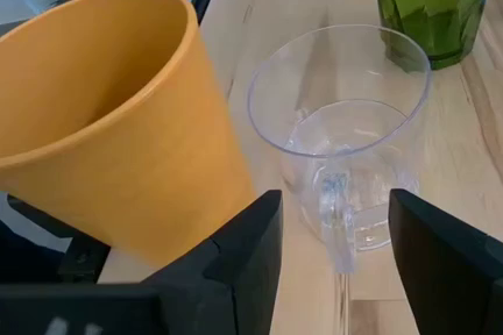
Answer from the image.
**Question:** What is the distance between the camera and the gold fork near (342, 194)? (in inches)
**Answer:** I can't answer that: there isn't a gold fork in the photo.

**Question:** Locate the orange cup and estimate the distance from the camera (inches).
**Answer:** (100, 129), 4 inches

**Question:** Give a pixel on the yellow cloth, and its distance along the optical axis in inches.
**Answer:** I can't find the yellow cloth in this picture.

